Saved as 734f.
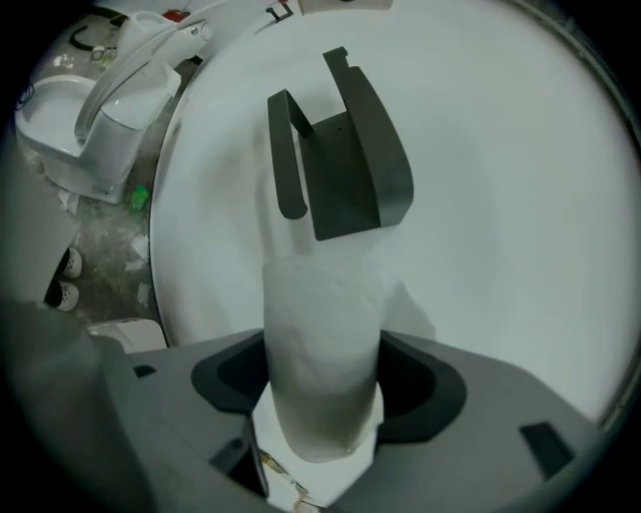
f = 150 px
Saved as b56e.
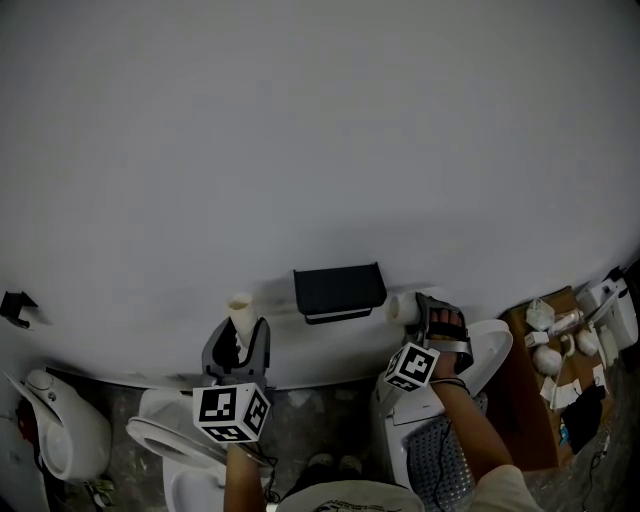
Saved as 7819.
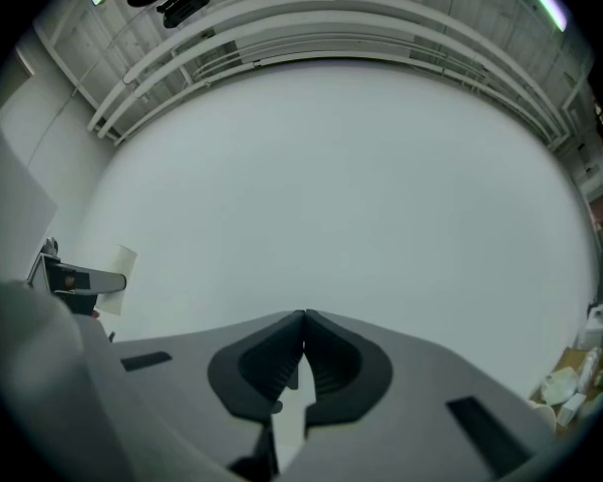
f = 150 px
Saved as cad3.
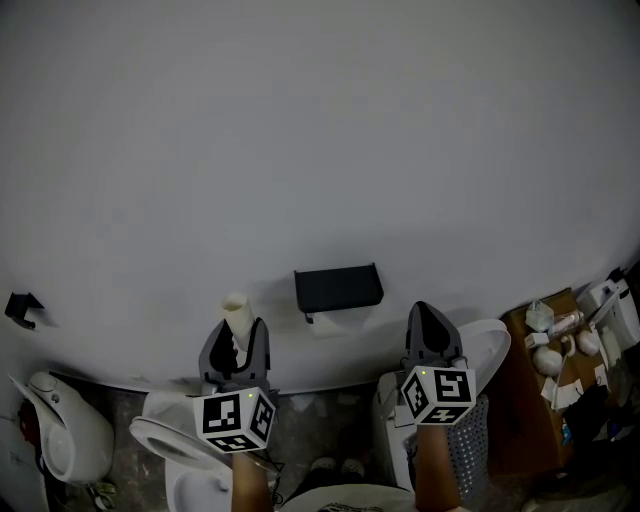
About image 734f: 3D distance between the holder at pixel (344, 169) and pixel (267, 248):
15 cm
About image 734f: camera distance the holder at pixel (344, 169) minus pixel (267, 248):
-5 cm
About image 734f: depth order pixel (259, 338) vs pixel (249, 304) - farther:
Pixel (249, 304)
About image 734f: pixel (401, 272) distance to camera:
15 cm
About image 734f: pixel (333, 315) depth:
6 cm
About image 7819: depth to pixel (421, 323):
21 cm
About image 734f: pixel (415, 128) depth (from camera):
14 cm
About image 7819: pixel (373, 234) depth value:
27 cm
